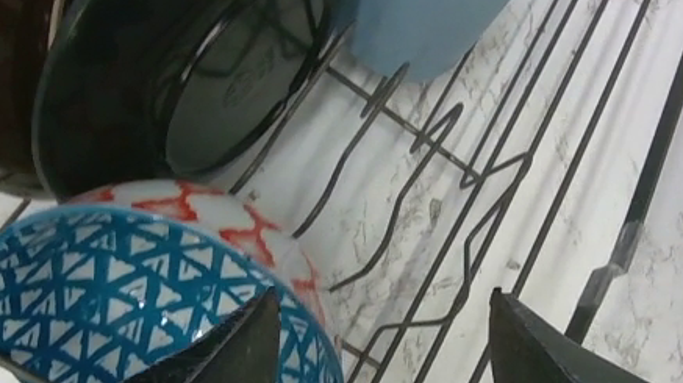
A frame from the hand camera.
[request] To slide the black dish at (197, 24) to the nearest side edge of the photo, which way should it move, left or right?
[reply] left
[request] Would the part of the black dish at (197, 24) survive a crop that discards the right half of the image?
[reply] yes
